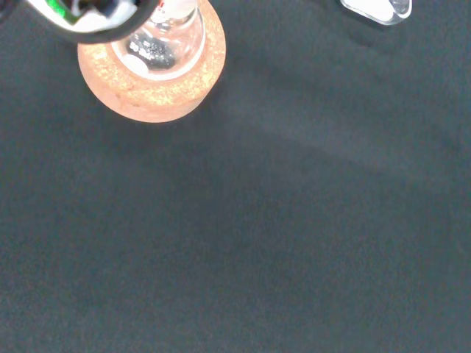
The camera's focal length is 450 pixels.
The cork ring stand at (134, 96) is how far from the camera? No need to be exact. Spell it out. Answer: Two hundred thirty-one millimetres.
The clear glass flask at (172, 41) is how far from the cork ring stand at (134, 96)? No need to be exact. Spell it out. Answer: Thirty-four millimetres.
